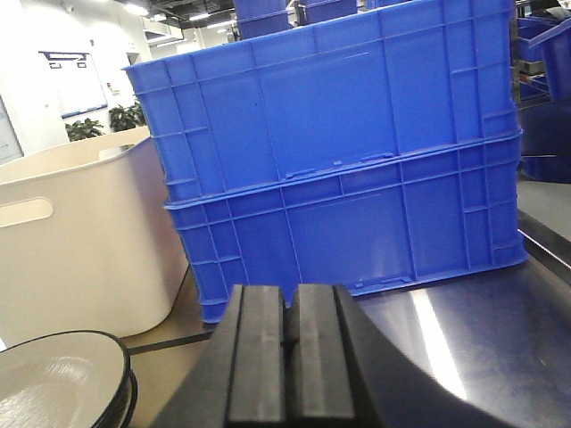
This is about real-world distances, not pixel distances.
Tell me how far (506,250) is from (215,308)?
352mm

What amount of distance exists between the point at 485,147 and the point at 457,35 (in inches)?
4.74

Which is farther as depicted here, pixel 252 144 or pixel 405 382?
pixel 252 144

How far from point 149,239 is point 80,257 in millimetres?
83

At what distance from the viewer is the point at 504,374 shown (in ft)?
1.212

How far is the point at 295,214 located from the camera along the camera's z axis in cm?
51.2

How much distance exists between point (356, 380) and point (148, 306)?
54.4cm

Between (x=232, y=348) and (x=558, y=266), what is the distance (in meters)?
0.513

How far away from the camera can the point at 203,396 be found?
2.91 inches

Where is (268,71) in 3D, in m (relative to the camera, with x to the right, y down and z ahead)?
(-0.016, -0.133, 0.451)

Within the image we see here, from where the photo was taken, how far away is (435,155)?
47.7 centimetres

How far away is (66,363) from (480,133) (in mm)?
486

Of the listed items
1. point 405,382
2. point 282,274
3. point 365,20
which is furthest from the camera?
point 282,274

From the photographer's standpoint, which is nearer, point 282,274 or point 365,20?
point 365,20

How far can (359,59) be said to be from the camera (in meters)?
0.447

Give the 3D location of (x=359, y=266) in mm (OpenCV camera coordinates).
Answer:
(93, 80, 537)

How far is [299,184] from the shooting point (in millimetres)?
494

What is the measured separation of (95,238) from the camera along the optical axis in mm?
539

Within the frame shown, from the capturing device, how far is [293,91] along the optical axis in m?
0.458

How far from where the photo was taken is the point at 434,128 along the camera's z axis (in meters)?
0.469

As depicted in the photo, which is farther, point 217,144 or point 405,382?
point 217,144

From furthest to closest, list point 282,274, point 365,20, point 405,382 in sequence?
point 282,274 → point 365,20 → point 405,382

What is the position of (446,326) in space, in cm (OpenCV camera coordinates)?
(16.3, 12.7, 44.4)
